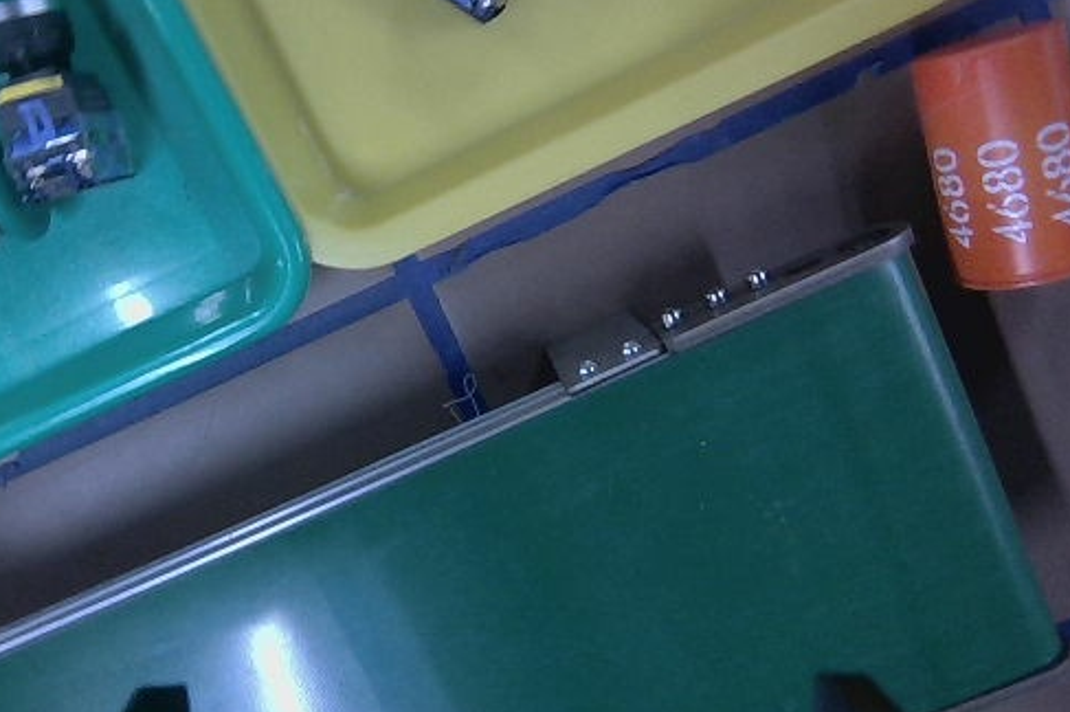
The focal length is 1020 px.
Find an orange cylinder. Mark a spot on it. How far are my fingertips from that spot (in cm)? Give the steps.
Where the fingertips would meet: pixel (494, 702), depth ≈ 16.0 cm
Orange cylinder: pixel (998, 97), depth ≈ 32.2 cm
Forward = object depth − fingertip depth = 32.2 − 16.0 = 16.2 cm
Right of the fingertips ≈ 17.1 cm
Down from the fingertips ≈ -13.2 cm
Total distance = √(forward² + right² + down²) = √(16.2² + 17.1² + (-13.2)²) = 27.0 cm
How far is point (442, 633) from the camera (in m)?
0.339
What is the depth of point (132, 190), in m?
0.377
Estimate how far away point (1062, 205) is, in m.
0.325
